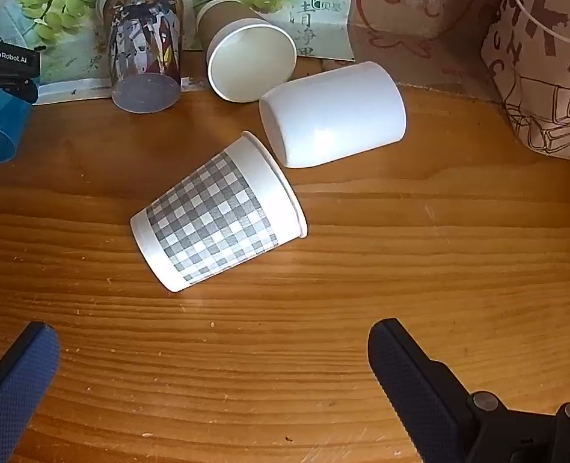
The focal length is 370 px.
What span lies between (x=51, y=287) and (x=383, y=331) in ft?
0.751

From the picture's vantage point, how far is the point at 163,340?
21.9 centimetres

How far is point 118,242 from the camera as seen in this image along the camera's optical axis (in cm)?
24.3

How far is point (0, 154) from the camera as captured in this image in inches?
10.11

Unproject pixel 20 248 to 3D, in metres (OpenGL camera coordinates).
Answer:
(-0.203, -0.016, -0.235)

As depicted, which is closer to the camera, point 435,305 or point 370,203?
point 435,305

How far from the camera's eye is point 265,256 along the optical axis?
24.4cm

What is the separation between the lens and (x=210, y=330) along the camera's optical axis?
224 millimetres

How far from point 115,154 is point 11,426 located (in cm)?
24.7

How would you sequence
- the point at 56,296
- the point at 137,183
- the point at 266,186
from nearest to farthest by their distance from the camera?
the point at 266,186, the point at 56,296, the point at 137,183

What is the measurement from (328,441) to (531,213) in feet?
0.786

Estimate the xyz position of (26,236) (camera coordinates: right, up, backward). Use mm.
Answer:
(-201, -6, -240)

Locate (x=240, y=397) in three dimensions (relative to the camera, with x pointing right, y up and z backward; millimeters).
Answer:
(-24, -101, -208)

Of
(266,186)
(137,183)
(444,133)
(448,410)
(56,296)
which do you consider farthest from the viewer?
(444,133)

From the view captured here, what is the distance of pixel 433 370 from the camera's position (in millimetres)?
87

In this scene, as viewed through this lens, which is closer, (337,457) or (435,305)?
(337,457)

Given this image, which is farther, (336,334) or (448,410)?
(336,334)

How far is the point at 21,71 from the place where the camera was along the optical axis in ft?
0.620

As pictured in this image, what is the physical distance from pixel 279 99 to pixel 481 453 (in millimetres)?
223

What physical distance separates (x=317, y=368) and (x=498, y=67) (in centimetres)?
33.5

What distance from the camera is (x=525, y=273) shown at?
0.814ft

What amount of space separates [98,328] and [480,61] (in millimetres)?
438

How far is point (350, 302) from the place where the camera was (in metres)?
0.235
